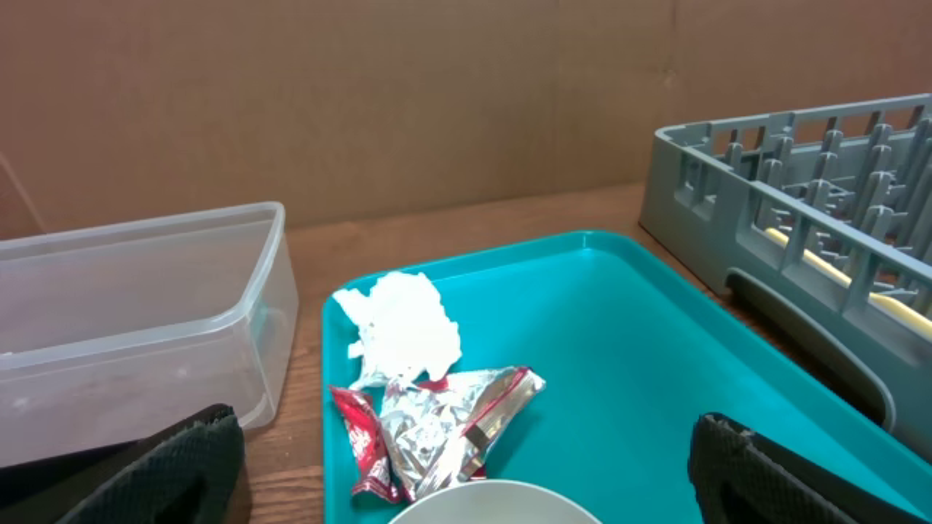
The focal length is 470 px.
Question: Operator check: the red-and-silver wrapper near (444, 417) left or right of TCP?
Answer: I'm going with left.

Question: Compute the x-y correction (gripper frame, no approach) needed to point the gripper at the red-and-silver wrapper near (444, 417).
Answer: The gripper should go 1.3 centimeters left and 13.0 centimeters down.

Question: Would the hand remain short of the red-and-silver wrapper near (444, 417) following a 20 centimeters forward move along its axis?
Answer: no

